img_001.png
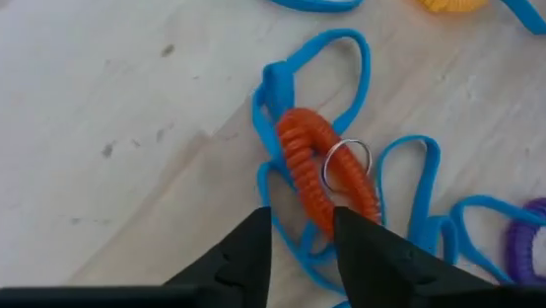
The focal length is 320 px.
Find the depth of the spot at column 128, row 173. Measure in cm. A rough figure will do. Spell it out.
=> twelve centimetres
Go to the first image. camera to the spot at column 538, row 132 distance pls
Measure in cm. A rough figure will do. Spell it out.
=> fifteen centimetres
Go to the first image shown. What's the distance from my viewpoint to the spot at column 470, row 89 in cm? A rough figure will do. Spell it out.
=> fifteen centimetres
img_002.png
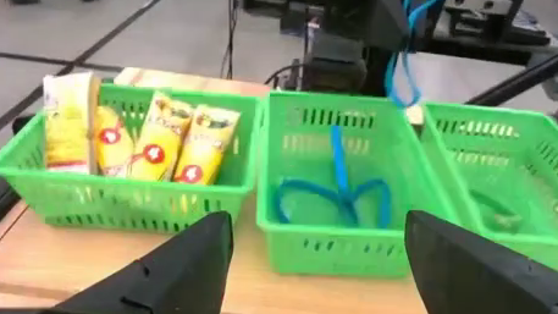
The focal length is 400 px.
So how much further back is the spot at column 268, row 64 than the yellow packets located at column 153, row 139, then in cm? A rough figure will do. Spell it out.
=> two hundred forty-four centimetres
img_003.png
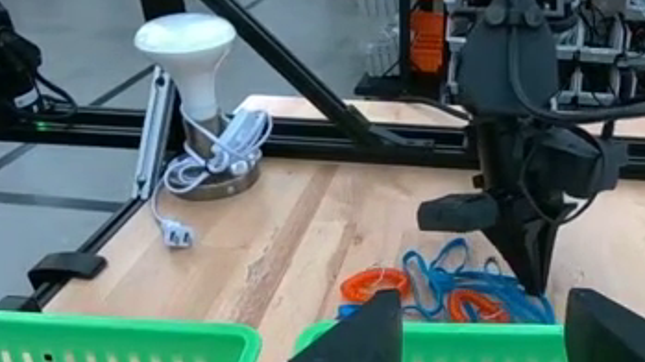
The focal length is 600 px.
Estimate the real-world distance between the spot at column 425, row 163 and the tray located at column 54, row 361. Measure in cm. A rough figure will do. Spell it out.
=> fifty-two centimetres
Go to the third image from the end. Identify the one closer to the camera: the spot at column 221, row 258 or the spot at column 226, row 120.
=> the spot at column 221, row 258
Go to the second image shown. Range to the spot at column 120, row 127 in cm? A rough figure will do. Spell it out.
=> twenty-nine centimetres
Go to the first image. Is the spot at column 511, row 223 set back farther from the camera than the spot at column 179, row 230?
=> yes
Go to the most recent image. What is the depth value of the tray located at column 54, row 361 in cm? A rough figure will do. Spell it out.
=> twenty centimetres
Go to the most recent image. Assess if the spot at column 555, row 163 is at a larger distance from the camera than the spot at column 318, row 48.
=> no
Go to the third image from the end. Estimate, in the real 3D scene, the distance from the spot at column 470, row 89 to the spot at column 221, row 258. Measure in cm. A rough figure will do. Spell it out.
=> fourteen centimetres
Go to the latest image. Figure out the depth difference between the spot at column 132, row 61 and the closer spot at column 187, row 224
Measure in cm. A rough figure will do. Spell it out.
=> two hundred ninety-one centimetres
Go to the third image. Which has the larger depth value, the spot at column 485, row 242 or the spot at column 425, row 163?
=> the spot at column 425, row 163
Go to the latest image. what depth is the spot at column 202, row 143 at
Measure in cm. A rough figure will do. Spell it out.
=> sixty-five centimetres
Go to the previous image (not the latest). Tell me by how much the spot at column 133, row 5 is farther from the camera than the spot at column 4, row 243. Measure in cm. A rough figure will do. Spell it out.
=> three hundred twenty centimetres
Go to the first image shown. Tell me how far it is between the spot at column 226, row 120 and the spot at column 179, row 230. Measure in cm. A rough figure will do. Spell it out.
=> five centimetres
